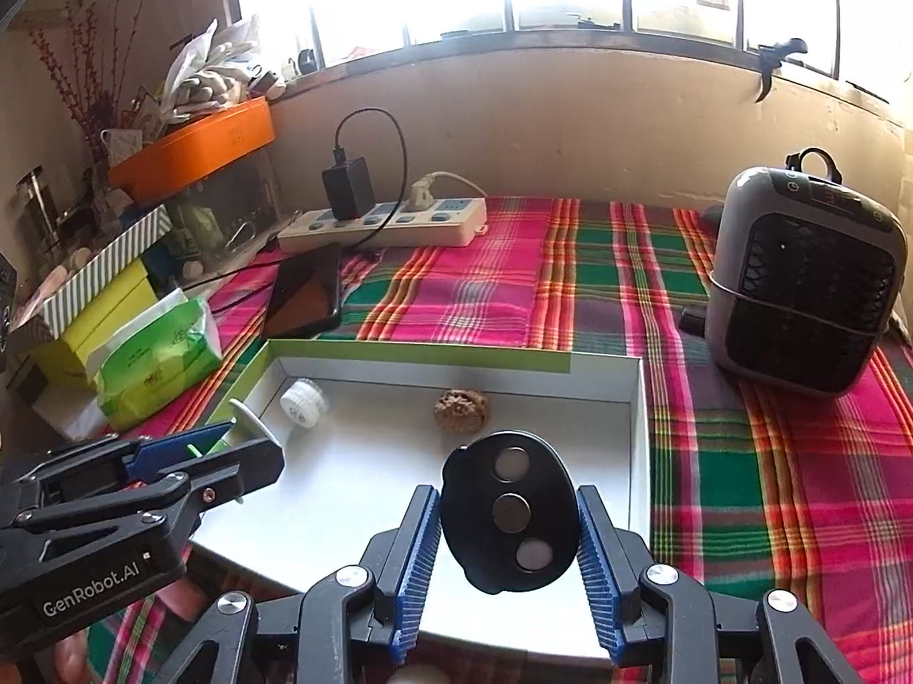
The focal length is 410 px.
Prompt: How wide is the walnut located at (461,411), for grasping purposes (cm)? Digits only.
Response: 2.8

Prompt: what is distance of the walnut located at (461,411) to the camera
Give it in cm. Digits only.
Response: 20.6

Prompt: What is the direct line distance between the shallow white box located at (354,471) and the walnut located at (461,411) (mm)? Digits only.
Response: 69

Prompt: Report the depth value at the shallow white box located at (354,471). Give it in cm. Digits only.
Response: 21.2

